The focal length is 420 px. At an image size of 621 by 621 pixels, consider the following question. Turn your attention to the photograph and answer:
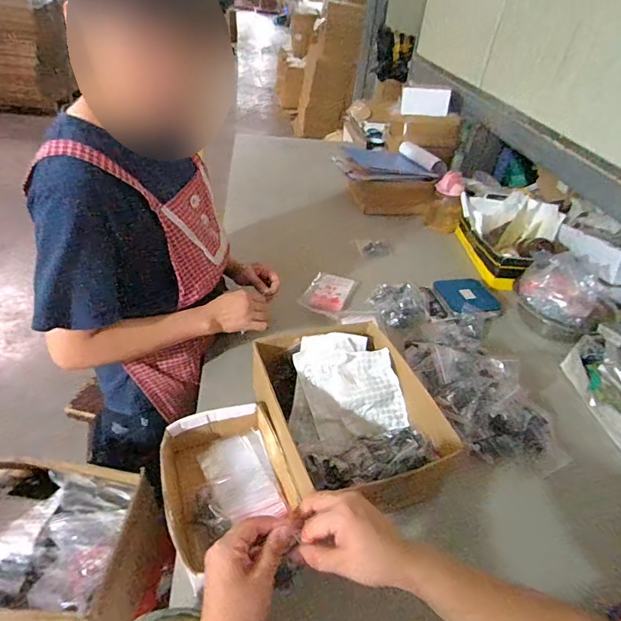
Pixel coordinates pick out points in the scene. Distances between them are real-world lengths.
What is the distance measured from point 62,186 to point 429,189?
1.173 m

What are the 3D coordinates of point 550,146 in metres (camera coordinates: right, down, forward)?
(0.795, -0.541, 1.395)

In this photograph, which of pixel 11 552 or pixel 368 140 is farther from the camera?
pixel 368 140

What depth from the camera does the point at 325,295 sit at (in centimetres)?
109.8

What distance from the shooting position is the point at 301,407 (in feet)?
2.508

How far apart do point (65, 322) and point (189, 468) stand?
0.305 meters

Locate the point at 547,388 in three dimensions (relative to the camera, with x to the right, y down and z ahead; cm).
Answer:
(57.4, 18.8, 102.0)

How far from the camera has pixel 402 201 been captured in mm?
1511

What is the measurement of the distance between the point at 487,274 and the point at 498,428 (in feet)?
2.106

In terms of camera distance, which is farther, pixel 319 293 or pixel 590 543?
pixel 319 293

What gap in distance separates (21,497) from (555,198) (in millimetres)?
1825

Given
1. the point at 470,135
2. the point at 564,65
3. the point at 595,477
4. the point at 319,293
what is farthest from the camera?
the point at 470,135

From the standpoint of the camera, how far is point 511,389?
84.0cm

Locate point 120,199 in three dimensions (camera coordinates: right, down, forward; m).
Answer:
(-0.300, -0.175, 0.666)

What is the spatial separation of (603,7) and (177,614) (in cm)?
155.0

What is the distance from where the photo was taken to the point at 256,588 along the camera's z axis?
0.364 metres

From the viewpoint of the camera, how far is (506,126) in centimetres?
162.3

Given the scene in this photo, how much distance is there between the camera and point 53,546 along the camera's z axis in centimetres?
71.8

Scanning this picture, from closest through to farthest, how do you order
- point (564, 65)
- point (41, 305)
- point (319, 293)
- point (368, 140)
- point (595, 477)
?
1. point (41, 305)
2. point (595, 477)
3. point (319, 293)
4. point (564, 65)
5. point (368, 140)

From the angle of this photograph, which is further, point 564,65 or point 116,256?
point 564,65

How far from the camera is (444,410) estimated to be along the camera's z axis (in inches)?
31.29

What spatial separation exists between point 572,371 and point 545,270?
0.295m

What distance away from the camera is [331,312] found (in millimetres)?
1068
